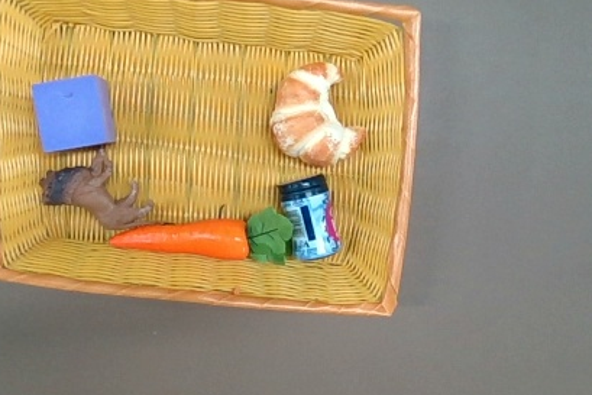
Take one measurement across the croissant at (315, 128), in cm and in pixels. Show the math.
Physical span: about 9.5 cm
Edges: (291, 72), (332, 165)
Span in the image = sqrt((332 - 291)^2 + (165 - 72)^2) = 102 px
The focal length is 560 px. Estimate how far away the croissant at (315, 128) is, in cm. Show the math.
Depth = focal length * physical span / span in the image = 560 * 9.5 / 102 = 52.2 cm
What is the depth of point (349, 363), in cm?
59.3
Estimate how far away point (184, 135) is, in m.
0.56
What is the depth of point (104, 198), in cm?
54.5
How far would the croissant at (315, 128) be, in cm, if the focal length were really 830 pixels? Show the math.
Depth = focal length * physical span / span in the image = 830 * 9.5 / 102 = 77.3 cm
